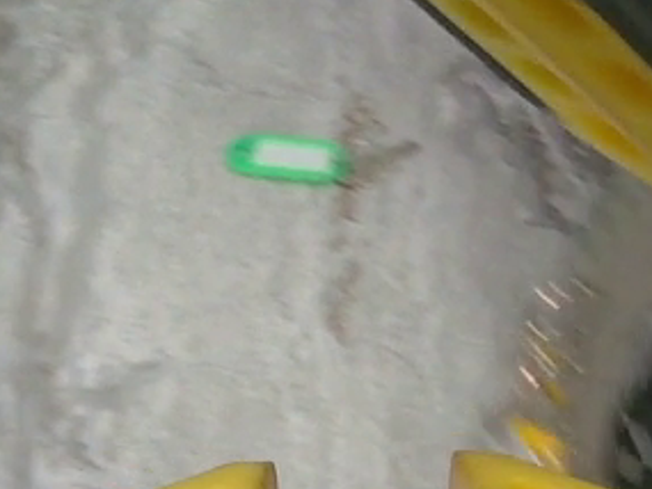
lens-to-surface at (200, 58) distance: 394 mm.
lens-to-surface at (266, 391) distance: 291 mm.
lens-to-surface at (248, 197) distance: 343 mm.
